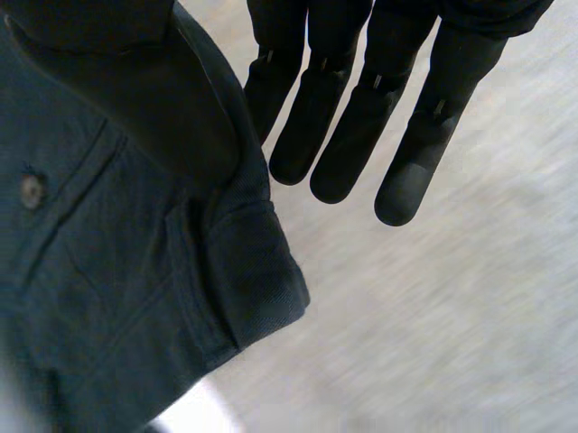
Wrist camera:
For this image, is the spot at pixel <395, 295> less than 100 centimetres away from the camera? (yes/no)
Yes.
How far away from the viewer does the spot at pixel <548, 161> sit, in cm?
50.3 centimetres.
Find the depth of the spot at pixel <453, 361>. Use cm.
49.1 centimetres.
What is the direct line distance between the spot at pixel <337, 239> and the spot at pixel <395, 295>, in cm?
11.9 centimetres.
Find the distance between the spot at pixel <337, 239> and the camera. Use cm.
56.0 centimetres.
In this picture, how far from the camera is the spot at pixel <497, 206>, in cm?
51.0 centimetres.
